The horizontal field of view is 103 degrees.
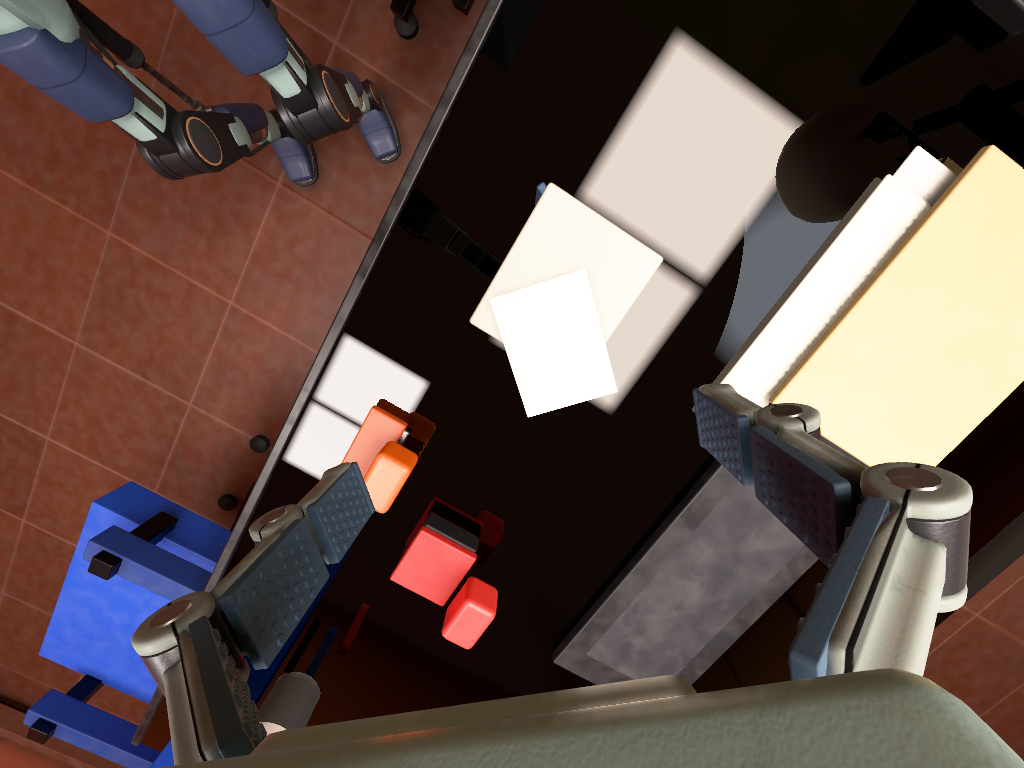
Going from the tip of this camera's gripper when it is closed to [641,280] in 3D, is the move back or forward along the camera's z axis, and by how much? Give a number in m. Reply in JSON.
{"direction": "forward", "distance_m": 0.195}

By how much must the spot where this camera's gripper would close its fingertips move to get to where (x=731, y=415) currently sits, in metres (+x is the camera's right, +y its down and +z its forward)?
(0.064, -0.018, -0.039)

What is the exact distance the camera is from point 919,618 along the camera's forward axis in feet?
0.21

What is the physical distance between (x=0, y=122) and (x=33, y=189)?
0.592 feet

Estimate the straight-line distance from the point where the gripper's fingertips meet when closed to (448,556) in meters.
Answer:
0.44

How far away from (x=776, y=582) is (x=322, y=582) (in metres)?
0.64

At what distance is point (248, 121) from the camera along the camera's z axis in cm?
89.1

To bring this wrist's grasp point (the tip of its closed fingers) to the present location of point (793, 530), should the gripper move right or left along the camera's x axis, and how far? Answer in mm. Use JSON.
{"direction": "right", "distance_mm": 69}

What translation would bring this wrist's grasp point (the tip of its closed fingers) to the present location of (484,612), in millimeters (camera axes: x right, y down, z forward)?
(-38, 250, 329)

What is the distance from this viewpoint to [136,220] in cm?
122.9

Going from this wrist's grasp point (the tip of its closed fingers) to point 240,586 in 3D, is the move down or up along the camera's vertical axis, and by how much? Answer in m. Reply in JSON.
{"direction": "down", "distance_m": 0.024}

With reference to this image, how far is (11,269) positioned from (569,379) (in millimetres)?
1895

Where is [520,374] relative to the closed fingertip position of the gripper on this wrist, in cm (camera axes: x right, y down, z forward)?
(0.3, -3.7, 22.0)

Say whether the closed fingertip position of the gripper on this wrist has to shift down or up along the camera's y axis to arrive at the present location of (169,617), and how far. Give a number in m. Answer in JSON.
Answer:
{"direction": "down", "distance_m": 0.027}

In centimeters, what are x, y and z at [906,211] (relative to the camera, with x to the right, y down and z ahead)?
(42.4, -18.5, 43.8)

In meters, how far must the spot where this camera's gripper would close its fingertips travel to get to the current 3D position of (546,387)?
0.23

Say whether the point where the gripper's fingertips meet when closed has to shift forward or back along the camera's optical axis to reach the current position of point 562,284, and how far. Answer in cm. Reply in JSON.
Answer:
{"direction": "forward", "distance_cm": 19.6}

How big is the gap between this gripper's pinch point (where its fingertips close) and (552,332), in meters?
0.22

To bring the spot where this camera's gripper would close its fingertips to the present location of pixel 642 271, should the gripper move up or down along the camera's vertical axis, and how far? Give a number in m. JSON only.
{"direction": "up", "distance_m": 0.128}

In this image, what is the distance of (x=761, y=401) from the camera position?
50.2 cm
